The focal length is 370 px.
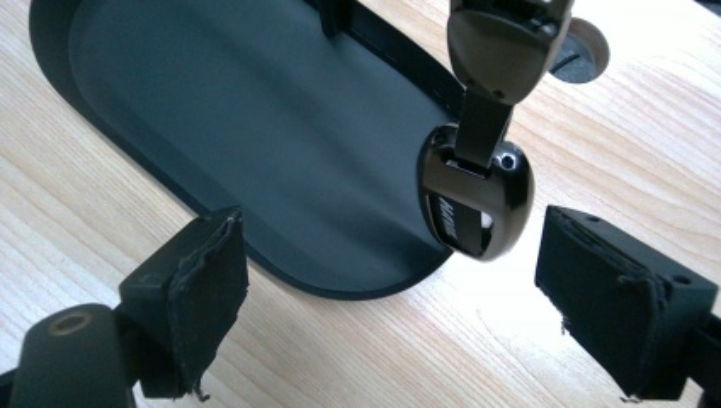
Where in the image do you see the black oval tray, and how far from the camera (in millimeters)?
(211,109), 240 millimeters

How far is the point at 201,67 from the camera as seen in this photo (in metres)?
0.245

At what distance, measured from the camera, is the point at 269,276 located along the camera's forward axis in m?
0.224

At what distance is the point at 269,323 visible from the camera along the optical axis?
21.9 cm

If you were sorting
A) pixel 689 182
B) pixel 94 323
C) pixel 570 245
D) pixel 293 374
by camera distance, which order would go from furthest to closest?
1. pixel 689 182
2. pixel 293 374
3. pixel 570 245
4. pixel 94 323

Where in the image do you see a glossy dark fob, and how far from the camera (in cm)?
(471, 204), 15.6 cm

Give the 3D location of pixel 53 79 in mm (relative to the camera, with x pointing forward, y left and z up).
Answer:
(236, 197, 80)

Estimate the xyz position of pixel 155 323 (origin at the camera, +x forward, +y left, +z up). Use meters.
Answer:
(0.064, 0.035, -0.021)

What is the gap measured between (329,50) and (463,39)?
15.4 cm

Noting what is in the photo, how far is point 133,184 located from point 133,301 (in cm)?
20.1

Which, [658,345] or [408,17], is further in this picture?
[408,17]

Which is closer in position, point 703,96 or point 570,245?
point 570,245

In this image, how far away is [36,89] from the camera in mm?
242

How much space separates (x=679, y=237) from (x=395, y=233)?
18.0 cm

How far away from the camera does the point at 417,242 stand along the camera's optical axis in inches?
8.94

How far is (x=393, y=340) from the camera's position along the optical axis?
21.8cm

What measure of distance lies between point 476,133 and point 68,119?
25.6cm

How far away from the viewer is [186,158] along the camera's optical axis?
0.234 metres

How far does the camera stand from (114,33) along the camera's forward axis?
24.8cm
